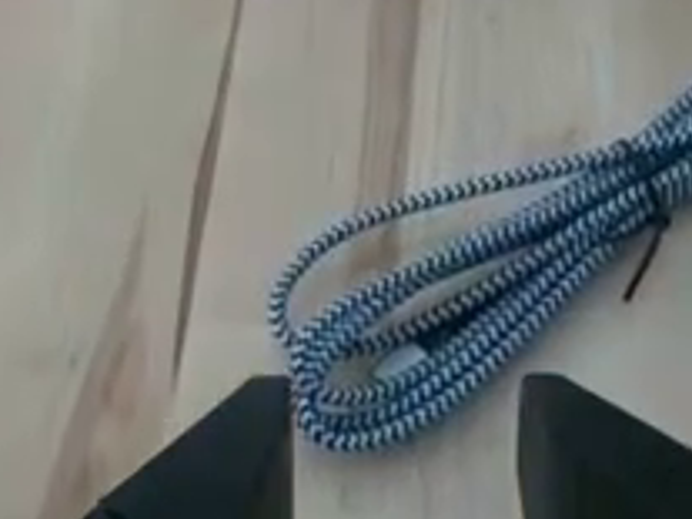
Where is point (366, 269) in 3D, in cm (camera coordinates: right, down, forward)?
(0.4, 0.2, 22.8)

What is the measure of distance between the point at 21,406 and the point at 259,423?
148mm

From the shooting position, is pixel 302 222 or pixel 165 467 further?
pixel 302 222

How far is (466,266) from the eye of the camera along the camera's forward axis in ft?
0.706

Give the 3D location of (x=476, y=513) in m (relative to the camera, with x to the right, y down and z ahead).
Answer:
(0.024, 0.047, 0.204)

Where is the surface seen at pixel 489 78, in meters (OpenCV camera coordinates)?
(0.032, -0.040, 0.243)

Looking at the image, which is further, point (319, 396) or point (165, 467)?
point (319, 396)

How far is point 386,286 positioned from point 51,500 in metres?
0.080

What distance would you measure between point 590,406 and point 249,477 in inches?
1.30

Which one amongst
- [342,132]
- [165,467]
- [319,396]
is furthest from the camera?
[342,132]

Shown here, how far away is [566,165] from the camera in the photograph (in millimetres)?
216

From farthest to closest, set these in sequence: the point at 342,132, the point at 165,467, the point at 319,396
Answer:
the point at 342,132, the point at 319,396, the point at 165,467

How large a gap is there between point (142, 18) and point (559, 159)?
10.8cm

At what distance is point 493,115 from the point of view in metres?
0.239

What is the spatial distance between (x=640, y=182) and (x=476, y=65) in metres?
0.051

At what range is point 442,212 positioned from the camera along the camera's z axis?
0.755 feet

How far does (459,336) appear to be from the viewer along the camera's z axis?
0.692 ft

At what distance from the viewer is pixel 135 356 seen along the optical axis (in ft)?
0.745

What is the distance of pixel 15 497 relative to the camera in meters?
0.218

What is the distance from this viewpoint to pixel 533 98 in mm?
239

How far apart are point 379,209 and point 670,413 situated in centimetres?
6.8

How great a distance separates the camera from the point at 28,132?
0.255m
